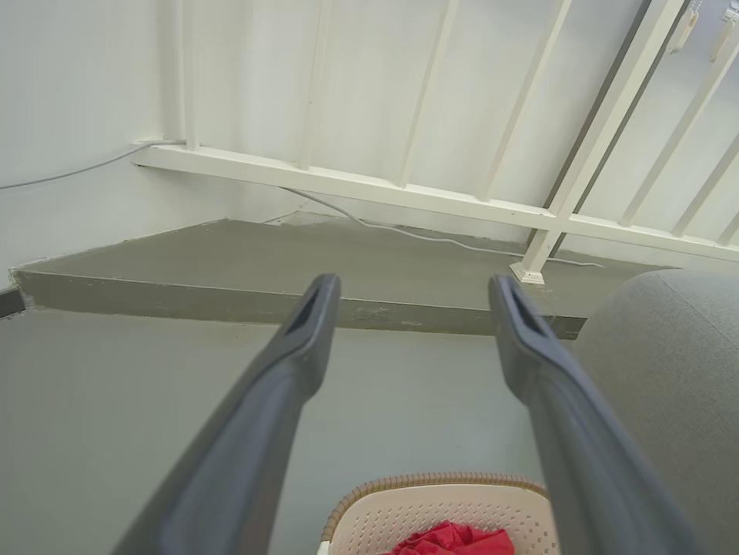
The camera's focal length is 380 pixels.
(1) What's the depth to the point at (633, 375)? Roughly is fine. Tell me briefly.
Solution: Its depth is about 0.52 m.
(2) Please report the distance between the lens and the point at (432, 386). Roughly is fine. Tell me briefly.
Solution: Approximately 0.68 m.
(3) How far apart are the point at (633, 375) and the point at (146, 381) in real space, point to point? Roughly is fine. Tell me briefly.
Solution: 0.72 m
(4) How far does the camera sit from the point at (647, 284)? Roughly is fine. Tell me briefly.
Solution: I'd say 0.55 m.
